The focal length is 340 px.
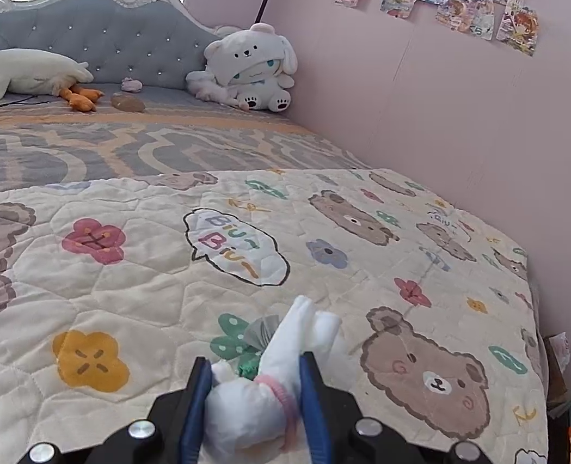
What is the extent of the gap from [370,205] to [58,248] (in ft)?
2.81

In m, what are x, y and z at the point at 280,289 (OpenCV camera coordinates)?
(-0.006, 0.074, 0.428)

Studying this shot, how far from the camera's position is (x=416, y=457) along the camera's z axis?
0.06 m

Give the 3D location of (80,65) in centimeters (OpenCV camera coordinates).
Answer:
(-90.6, -82.4, 120.6)

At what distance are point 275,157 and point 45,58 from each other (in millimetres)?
1117

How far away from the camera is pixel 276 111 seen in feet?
7.00

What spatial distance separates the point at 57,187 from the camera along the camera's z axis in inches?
16.90

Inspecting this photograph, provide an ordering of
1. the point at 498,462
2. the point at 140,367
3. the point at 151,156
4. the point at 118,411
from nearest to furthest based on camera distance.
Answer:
the point at 118,411
the point at 140,367
the point at 498,462
the point at 151,156

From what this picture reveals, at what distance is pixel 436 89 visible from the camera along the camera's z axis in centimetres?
152.9

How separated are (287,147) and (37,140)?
38.47 inches

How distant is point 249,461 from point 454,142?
1.77 m

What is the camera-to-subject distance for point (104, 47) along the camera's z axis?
1.42 meters

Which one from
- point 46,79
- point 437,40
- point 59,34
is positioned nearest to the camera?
point 46,79

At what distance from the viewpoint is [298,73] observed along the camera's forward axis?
2.06m

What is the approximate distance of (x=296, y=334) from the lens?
12.5cm

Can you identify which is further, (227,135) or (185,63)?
(185,63)

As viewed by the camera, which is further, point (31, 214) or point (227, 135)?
point (227, 135)

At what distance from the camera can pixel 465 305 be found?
24.67 inches

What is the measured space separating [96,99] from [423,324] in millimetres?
1353

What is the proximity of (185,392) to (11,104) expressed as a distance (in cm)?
136.9

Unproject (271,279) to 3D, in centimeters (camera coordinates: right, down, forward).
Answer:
(-1.9, 6.2, 44.2)

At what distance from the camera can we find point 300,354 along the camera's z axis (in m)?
0.12

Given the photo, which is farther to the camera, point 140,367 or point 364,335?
point 364,335
